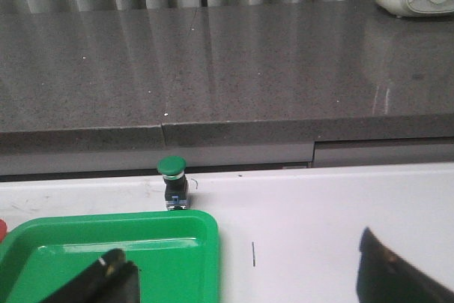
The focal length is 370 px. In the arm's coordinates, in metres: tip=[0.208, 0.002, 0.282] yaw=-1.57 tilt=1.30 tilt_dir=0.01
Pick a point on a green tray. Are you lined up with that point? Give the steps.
Green tray: at (172, 245)
Spot straight below the gripper: below the image
Offset right in the image ≈ -0.107 m
Offset up in the image ≈ 0.252 m
Image right, in the arm's axes = (cos(yaw), sin(yaw)) = (cos(-1.57), sin(-1.57)) = (0.001, -1.000)
Image up, in the arm's axes = (-sin(yaw), cos(yaw)) = (1.000, 0.001)
Move = offset right * image right + offset up * image up = -0.107 * (0.001, -1.000) + 0.252 * (1.000, 0.001) = (0.252, 0.107) m
Goal = tip + move = (0.208, 0.002) + (0.252, 0.107) = (0.460, 0.109) m
Distance to move = sqrt(0.252^2 + 0.107^2) = 0.274 m
Lined up (within 0.02 m)? 0.274 >= 0.02, so no
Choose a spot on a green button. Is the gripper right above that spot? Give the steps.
Green button: at (172, 165)
Spot straight below the gripper: below the image
Offset right in the image ≈ -0.103 m
Offset up in the image ≈ 0.323 m
Image right, in the arm's axes = (cos(yaw), sin(yaw)) = (cos(-1.57), sin(-1.57)) = (0.001, -1.000)
Image up, in the arm's axes = (-sin(yaw), cos(yaw)) = (1.000, 0.001)
Move = offset right * image right + offset up * image up = -0.103 * (0.001, -1.000) + 0.323 * (1.000, 0.001) = (0.323, 0.103) m
Goal = tip + move = (0.208, 0.002) + (0.323, 0.103) = (0.531, 0.105) m
Distance to move = sqrt(0.323^2 + 0.103^2) = 0.339 m
Lined up (within 0.02 m)? 0.339 >= 0.02, so no
